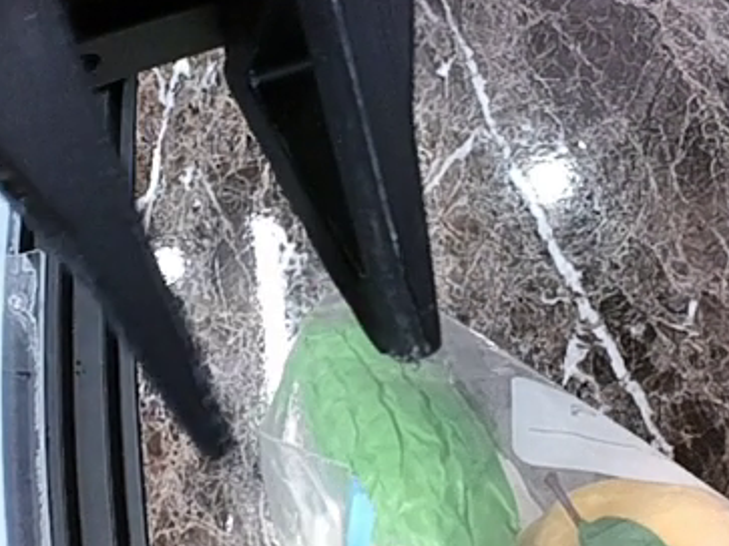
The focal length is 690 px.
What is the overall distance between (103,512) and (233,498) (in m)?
0.071

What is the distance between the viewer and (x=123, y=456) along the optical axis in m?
0.314

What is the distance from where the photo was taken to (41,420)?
0.327 metres

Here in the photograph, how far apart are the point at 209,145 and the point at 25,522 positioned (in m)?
0.223

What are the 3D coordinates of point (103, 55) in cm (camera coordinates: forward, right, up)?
(11.8, -4.9, 4.1)

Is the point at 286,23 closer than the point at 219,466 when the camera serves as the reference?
Yes

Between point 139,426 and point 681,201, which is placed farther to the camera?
point 139,426

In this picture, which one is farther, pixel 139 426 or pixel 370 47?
pixel 139 426

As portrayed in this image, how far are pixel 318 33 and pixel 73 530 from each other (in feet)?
1.001

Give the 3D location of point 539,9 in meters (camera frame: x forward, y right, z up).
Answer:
(0.325, 0.090, 0.133)

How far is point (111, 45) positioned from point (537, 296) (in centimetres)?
21.6

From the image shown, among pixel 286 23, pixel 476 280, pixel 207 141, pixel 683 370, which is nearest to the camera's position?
pixel 286 23

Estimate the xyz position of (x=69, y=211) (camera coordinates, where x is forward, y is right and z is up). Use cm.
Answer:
(7.2, -3.3, 0.7)

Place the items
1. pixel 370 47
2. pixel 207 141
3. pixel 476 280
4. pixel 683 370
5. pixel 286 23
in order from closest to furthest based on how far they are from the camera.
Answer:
pixel 370 47, pixel 286 23, pixel 683 370, pixel 476 280, pixel 207 141

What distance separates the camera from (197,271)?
12.99 inches

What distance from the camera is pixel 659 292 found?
10.84 inches

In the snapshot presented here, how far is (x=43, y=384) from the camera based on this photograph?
332mm

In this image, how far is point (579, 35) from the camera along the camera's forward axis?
31.6 centimetres

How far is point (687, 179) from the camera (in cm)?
28.5

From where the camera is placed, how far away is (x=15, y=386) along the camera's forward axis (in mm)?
336

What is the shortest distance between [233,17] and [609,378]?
21.6 cm

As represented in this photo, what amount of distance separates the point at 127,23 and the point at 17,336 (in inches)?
11.19

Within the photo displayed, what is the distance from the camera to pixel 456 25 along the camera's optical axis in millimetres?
334
